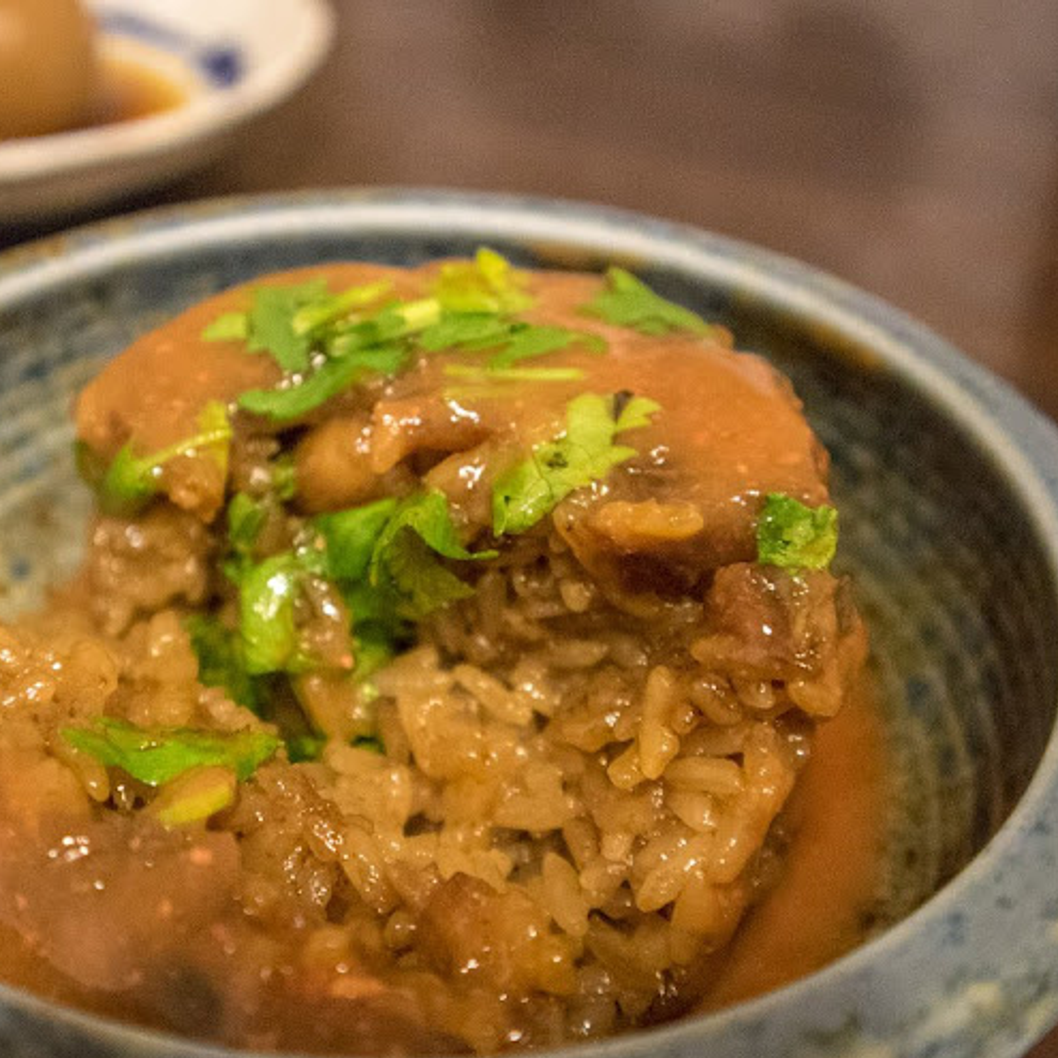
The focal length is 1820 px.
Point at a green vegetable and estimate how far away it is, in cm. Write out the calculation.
Position in the image: (172, 749)
Opposite edges: (67, 742), (272, 755)
Apparent span = sqrt((272 - 67)^2 + (755 - 742)^2) = 205 px
Actual span ≈ 1.8 cm
Distance = focal length * actual span / apparent span = 1820 * 1.8 / 205 = 16.0 cm
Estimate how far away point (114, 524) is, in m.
0.186
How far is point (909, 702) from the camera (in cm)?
17.7
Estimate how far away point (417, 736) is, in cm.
17.2
